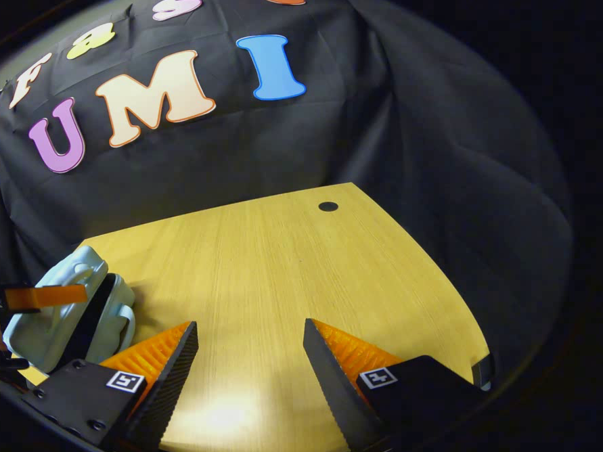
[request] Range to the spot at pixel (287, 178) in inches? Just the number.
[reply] 28.4
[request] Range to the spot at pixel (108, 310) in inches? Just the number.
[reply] 9.5
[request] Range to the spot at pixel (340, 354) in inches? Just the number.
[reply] 3.9
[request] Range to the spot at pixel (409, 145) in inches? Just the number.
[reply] 27.8
